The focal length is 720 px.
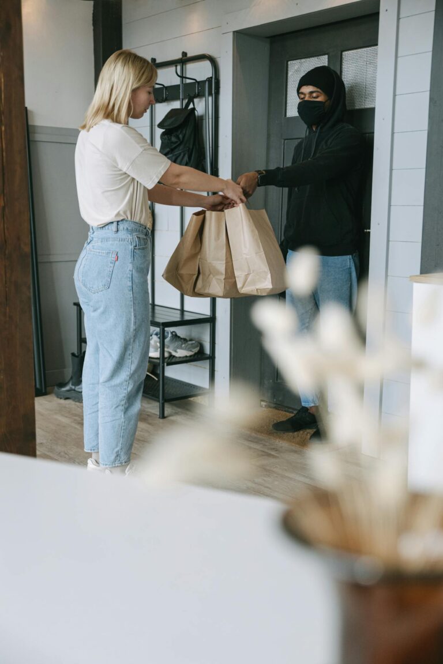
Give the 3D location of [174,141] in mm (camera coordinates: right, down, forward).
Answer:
(-275, -1113, 4191)

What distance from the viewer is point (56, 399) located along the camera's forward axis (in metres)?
4.56

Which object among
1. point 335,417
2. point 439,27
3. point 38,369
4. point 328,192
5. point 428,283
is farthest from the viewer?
point 38,369

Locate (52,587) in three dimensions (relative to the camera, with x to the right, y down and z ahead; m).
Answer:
(-0.17, 0.26, 0.74)

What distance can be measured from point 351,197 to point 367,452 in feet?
4.03

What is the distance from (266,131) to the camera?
13.5ft

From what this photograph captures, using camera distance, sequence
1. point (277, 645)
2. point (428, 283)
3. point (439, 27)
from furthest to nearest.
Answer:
point (439, 27) → point (428, 283) → point (277, 645)

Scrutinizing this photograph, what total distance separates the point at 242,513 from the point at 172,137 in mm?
3605

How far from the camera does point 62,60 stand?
470cm

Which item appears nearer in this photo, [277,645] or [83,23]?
[277,645]

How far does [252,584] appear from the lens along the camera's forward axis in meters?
0.73

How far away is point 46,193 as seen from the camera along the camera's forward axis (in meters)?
4.73

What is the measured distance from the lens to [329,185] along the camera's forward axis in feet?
11.5

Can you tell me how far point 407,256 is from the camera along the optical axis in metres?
3.18

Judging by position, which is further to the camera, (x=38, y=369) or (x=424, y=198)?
(x=38, y=369)

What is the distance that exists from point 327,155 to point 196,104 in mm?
1218

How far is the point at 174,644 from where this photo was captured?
2.12 feet

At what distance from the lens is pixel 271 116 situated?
4082mm

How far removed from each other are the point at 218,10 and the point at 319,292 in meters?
1.72

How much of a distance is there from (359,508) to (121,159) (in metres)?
2.26

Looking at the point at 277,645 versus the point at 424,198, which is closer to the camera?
the point at 277,645

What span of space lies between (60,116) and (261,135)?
4.84 ft

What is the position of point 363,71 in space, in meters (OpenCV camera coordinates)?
(0.69, -1.28, 3.52)
